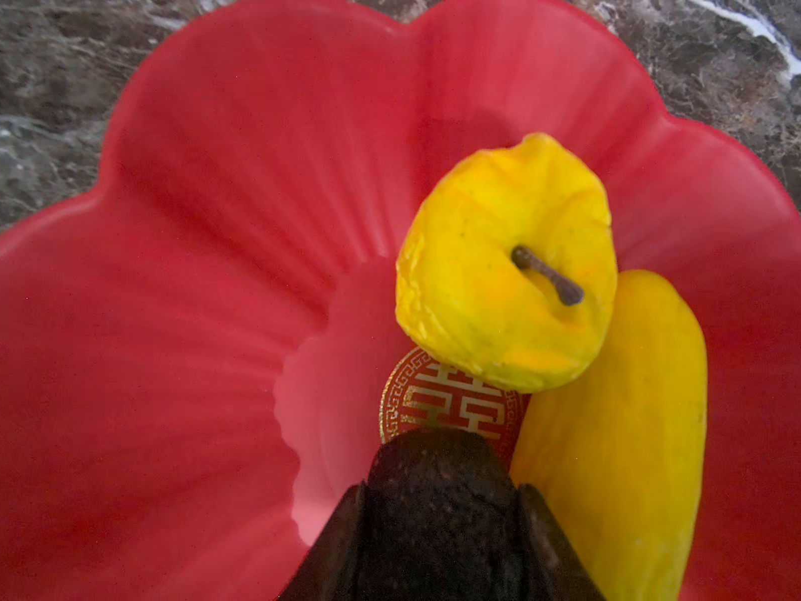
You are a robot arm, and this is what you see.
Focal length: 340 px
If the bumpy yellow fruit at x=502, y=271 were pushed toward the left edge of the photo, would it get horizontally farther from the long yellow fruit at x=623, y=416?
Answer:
yes
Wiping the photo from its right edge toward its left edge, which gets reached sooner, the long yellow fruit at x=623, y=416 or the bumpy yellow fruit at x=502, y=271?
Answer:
the long yellow fruit
